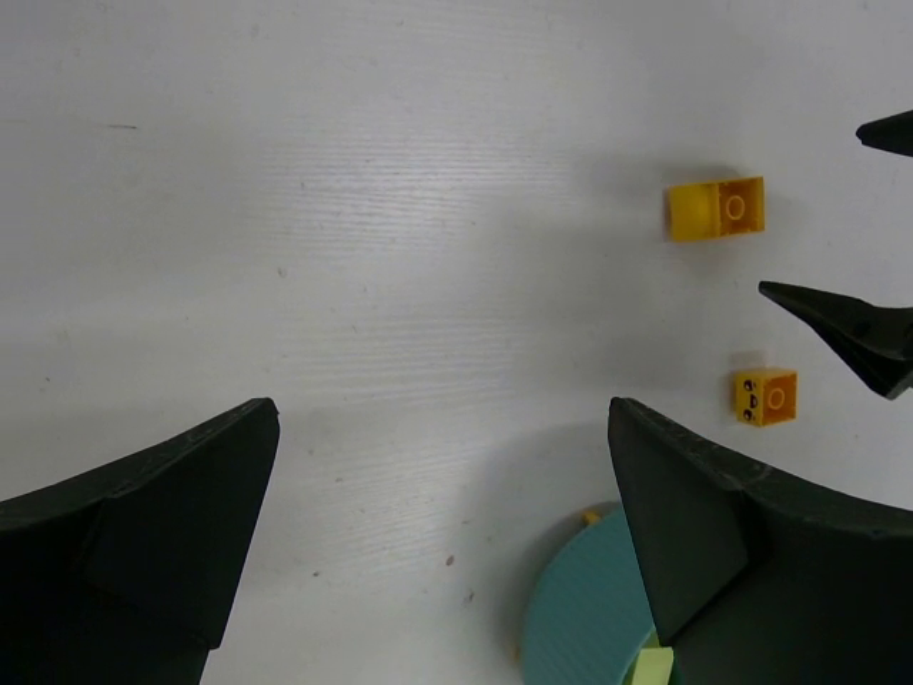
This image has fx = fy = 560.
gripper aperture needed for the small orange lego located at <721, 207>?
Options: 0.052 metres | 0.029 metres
0.029 metres
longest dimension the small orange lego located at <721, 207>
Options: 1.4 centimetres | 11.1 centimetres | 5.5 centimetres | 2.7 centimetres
5.5 centimetres
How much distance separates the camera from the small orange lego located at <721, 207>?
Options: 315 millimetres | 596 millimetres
315 millimetres
